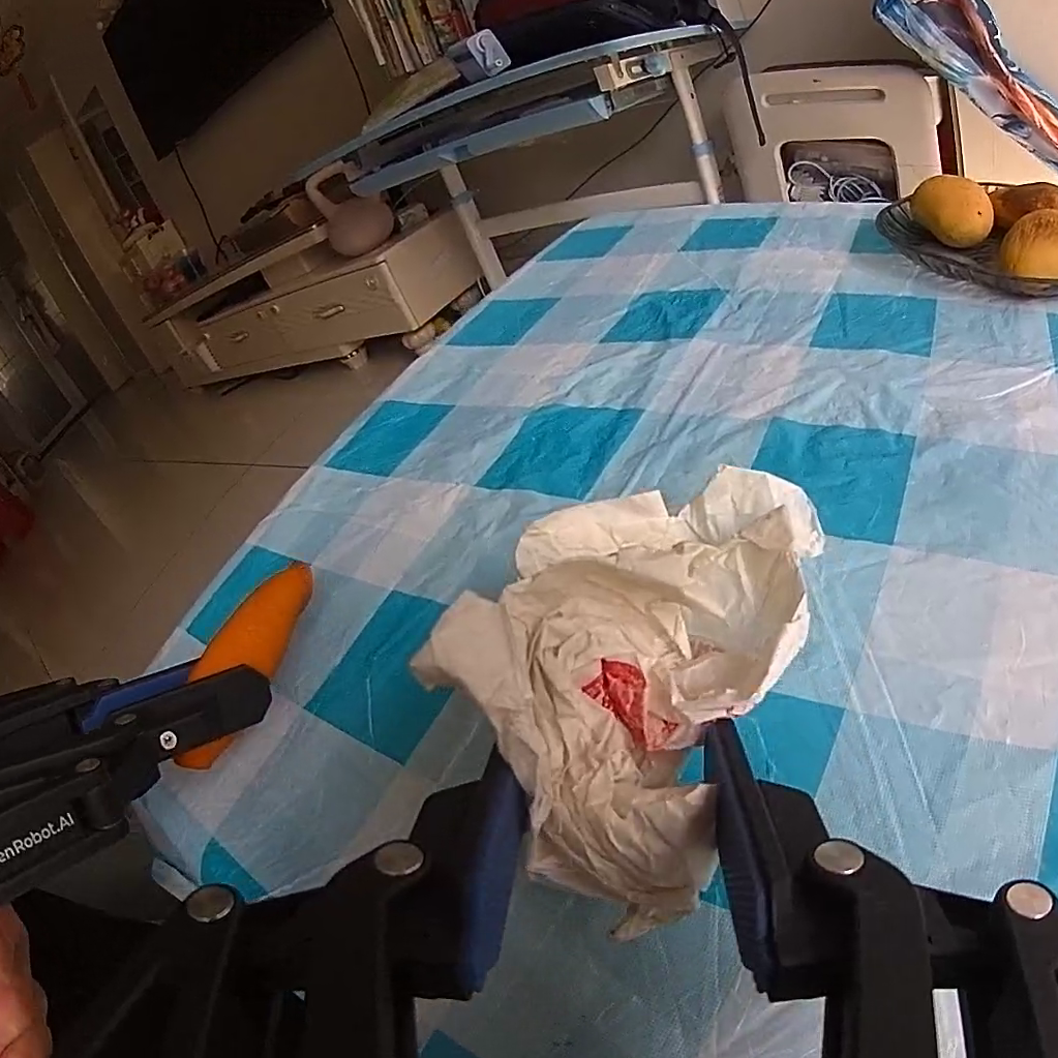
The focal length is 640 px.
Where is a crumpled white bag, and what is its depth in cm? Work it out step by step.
Position in the image: (648, 657)
Opposite edges: (449, 609), (720, 716)
Size in the image = sqrt((720 - 449)^2 + (716 - 609)^2) = 291 px
Actual size: about 5.6 cm
Distance from the camera = focal length * actual size / size in the image = 640 * 5.6 / 291 = 12.3 cm
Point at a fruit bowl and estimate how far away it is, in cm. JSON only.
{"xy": [1010, 230], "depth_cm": 24.4}
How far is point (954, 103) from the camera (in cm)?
65.8
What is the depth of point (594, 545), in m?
0.13
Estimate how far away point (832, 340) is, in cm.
25.5
